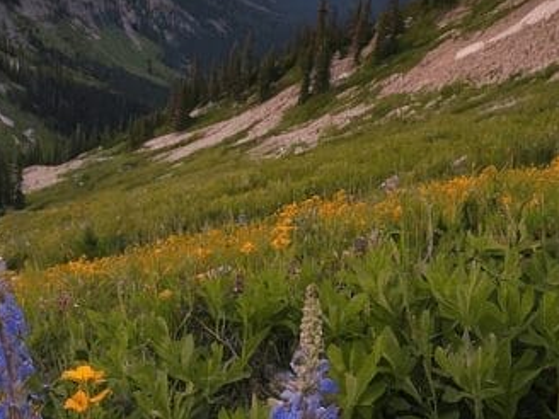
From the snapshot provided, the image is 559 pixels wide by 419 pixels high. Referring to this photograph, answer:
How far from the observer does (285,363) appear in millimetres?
4476

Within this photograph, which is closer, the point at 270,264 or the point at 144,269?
the point at 270,264

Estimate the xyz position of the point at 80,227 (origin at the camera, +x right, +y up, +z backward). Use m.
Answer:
(-5.12, -0.46, -16.13)

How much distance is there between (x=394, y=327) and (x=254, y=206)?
12.5 meters

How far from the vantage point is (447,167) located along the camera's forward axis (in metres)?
15.5

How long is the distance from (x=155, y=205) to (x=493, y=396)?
61.6 ft

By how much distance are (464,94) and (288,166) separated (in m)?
26.8

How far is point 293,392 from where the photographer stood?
6.48 feet

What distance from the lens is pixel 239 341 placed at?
15.5 ft

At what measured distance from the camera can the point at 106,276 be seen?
6.84m

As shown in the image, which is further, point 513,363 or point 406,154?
point 406,154

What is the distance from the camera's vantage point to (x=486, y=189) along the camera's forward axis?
296 inches

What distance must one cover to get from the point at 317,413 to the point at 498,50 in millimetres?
59415

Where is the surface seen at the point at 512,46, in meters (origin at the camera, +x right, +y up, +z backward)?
(17.23, 12.20, -56.59)

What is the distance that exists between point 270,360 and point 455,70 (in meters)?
56.9

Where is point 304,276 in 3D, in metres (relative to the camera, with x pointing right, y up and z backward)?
(0.15, -0.52, -4.95)

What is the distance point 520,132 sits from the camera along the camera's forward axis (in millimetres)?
17878

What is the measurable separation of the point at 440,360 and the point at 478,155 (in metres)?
13.3

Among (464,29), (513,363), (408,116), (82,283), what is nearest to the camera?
(513,363)

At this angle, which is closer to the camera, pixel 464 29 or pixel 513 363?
pixel 513 363

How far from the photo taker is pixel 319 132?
54.7 metres

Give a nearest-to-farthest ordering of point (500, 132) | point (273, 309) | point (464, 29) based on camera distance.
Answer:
point (273, 309) < point (500, 132) < point (464, 29)

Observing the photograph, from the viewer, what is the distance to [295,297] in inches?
181
